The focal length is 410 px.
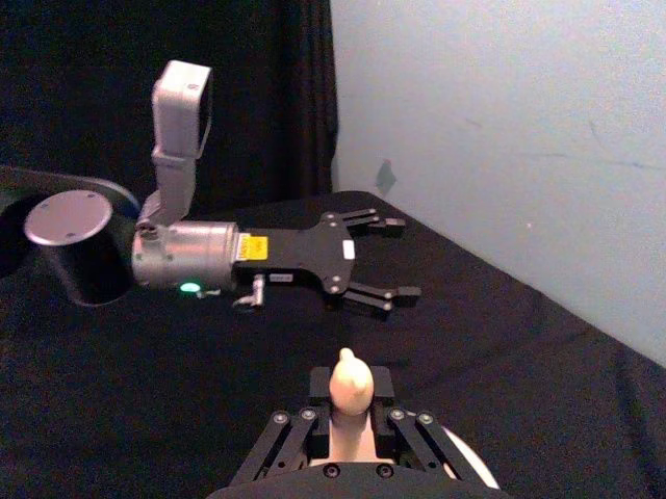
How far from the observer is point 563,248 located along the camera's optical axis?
47.7 cm

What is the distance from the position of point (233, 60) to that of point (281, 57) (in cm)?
10.3

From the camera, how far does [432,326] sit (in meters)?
0.460

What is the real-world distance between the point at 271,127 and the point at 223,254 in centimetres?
66.5

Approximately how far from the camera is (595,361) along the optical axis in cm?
40.0

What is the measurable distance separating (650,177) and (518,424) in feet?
0.848

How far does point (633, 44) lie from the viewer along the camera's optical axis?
0.367m

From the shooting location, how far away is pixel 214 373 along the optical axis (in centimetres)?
39.6

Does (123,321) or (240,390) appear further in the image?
(123,321)

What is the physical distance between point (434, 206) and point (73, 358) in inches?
21.25

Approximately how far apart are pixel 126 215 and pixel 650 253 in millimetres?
479

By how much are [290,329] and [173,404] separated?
0.146 metres

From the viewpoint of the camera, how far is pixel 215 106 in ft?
2.805

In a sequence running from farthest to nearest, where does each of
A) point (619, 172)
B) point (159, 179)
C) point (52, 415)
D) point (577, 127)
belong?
point (577, 127) → point (619, 172) → point (52, 415) → point (159, 179)

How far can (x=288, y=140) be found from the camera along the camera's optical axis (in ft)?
3.109

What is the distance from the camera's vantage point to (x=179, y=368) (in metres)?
0.402

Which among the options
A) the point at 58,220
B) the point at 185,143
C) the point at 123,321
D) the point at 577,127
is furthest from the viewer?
the point at 123,321

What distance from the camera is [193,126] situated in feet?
0.730

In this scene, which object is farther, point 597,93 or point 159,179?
point 597,93

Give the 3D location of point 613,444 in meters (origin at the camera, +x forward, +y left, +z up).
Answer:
(0.322, -0.224, -0.154)

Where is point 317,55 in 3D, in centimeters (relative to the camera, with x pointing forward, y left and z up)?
(85.9, 2.8, 41.0)

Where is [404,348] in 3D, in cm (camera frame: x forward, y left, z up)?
(42.8, -7.6, -10.3)

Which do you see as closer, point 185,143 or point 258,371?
point 185,143
